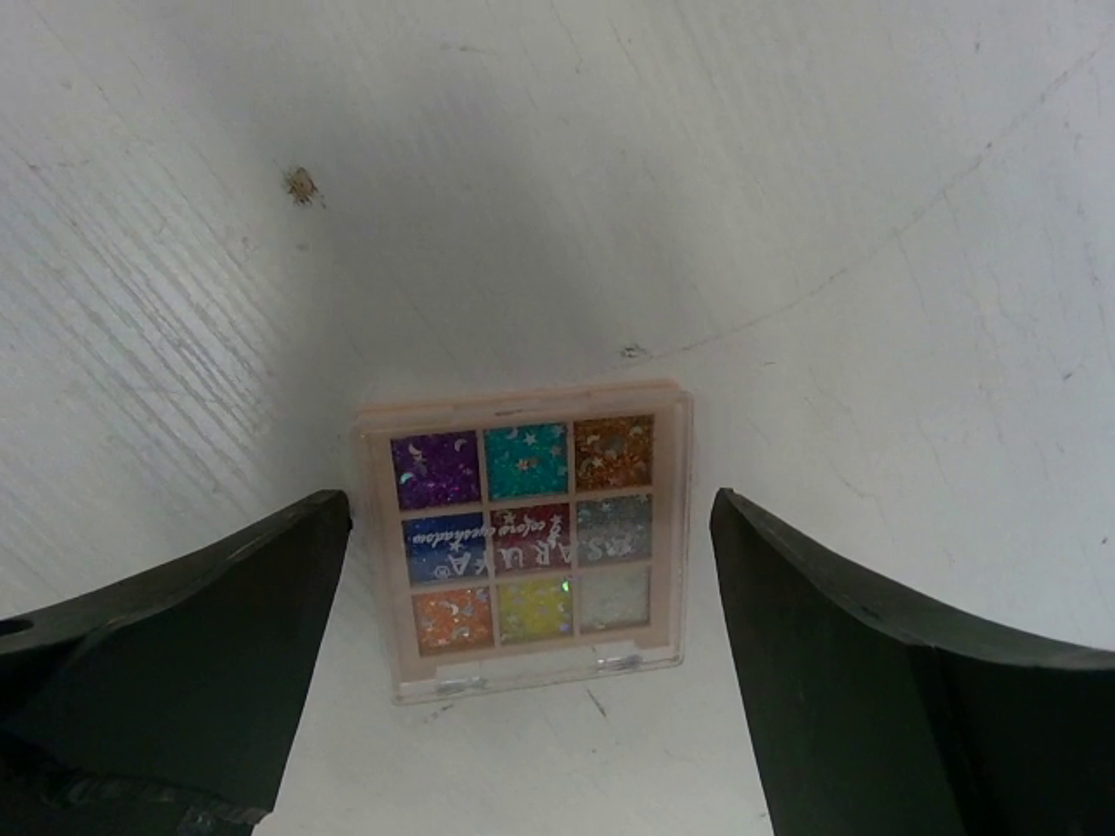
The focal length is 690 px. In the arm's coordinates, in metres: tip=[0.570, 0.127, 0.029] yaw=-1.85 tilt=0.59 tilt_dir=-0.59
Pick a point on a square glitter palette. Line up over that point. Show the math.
Square glitter palette: pixel (525, 518)
Where the gripper would land: (527, 500)
Error right in the image ≈ -0.001 m
Error up in the image ≈ -0.004 m
Image right, in the arm's axes = (cos(yaw), sin(yaw)) = (cos(-1.85), sin(-1.85)) = (-0.276, -0.961)
Image up, in the arm's axes = (-sin(yaw), cos(yaw)) = (0.961, -0.276)
Move = error right × image right + error up × image up = -0.001 × (-0.276, -0.961) + (-0.004) × (0.961, -0.276) = (-0.004, 0.002) m
New position = tip + move = (0.570, 0.127) + (-0.004, 0.002) = (0.566, 0.129) m
Length of the move = √((-0.004)² + 0.002²) = 0.004 m
Lined up to begin with (within 0.02 m)? 0.004 < 0.02, so yes
